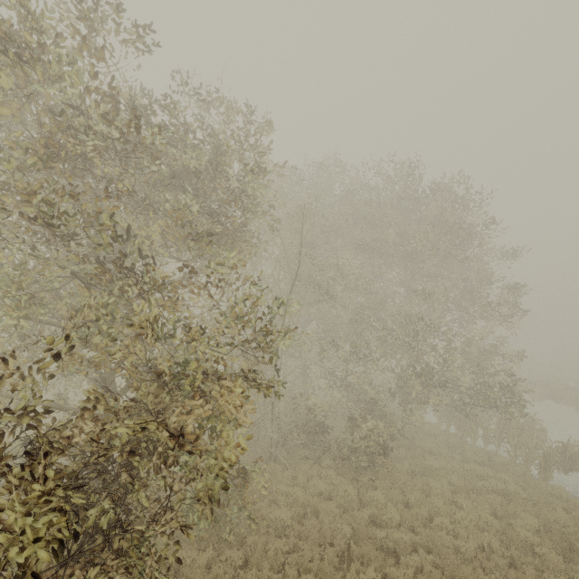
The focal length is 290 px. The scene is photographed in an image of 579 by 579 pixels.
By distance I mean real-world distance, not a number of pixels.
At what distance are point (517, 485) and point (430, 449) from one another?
11.9 feet

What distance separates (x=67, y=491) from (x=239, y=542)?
25.2 ft

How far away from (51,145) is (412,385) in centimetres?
1550

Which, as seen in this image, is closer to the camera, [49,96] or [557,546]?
[49,96]

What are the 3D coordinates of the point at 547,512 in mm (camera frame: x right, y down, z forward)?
(9124, 7878, 10227)

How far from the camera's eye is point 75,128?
4582mm

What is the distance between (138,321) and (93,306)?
3.19 ft

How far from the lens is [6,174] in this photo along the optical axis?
3.90m

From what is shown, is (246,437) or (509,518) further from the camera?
(509,518)

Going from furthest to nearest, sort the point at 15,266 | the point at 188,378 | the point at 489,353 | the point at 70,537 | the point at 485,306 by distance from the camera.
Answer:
the point at 489,353, the point at 485,306, the point at 15,266, the point at 188,378, the point at 70,537

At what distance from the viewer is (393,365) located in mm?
32750

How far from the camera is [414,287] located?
18.6 metres

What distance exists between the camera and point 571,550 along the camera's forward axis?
8953mm

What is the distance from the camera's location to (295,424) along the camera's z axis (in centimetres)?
1312

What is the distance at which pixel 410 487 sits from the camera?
36.4ft

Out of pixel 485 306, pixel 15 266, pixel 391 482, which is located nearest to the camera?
pixel 15 266

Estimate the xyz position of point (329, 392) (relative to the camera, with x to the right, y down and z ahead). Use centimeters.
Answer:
(220, 561, 1582)

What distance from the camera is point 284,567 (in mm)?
7773

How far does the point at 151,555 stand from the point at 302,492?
806 centimetres

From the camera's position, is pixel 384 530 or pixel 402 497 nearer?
pixel 384 530

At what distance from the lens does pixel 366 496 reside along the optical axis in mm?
10352

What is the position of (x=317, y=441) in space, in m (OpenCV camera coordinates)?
(1.33, 7.30, 13.94)

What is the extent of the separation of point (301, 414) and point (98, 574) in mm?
9711
